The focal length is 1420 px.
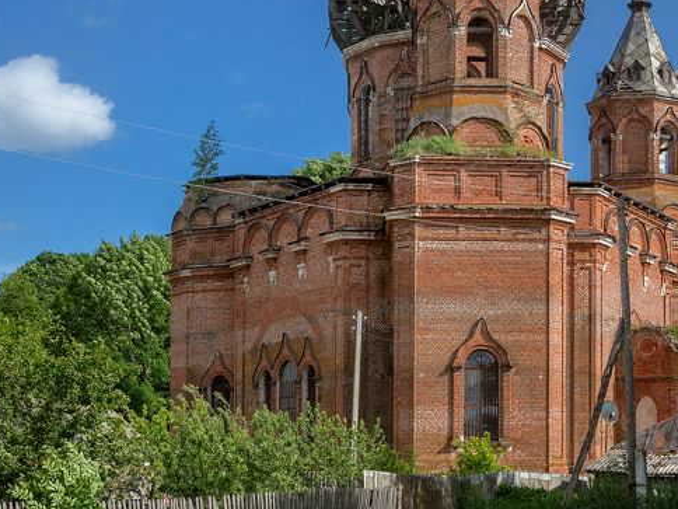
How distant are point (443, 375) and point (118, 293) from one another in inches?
965

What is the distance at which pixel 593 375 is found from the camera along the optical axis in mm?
31725

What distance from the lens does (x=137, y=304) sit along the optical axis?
53.4m

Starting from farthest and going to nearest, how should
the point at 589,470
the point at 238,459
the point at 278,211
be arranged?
the point at 278,211 > the point at 589,470 > the point at 238,459

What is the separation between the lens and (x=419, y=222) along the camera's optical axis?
31.5m

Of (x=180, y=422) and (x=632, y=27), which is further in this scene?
(x=632, y=27)

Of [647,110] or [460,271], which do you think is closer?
[460,271]

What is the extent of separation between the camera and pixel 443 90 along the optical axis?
111 ft

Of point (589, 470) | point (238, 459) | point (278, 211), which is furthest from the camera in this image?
point (278, 211)

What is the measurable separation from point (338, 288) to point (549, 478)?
7148 mm

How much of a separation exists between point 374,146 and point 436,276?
8630 mm

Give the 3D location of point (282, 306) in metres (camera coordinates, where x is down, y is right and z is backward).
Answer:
(1.30, -1.42, -36.32)

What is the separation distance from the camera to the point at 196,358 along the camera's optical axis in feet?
132

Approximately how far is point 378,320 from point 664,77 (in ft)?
45.8

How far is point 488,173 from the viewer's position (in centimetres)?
3165

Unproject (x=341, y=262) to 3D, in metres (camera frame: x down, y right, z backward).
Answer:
(0.19, 0.06, -33.34)

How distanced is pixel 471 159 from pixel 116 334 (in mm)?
24653

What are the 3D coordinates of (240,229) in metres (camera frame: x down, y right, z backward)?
(-0.69, -2.65, -38.76)

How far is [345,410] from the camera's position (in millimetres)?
32500

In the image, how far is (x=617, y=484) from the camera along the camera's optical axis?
25.6m

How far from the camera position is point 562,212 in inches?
1233

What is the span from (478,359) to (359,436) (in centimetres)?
574
